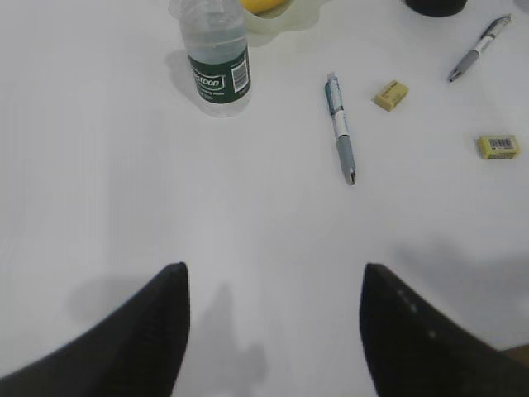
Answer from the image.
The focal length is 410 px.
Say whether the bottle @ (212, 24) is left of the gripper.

yes

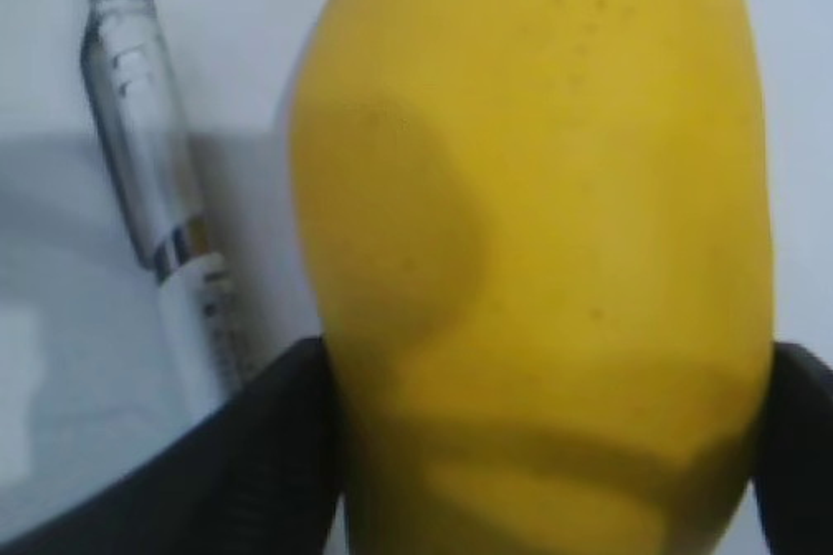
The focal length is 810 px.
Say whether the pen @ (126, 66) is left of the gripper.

yes

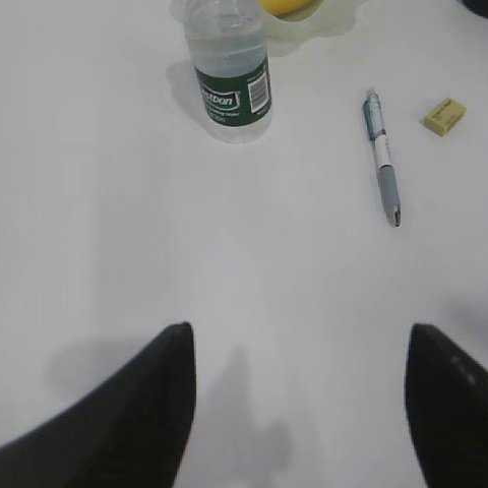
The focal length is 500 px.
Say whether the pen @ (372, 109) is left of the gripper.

no

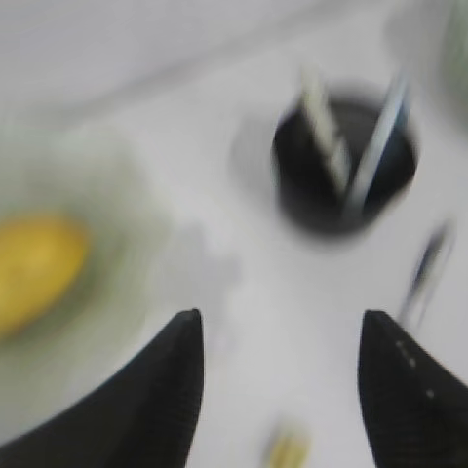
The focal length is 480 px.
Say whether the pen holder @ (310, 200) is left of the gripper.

no

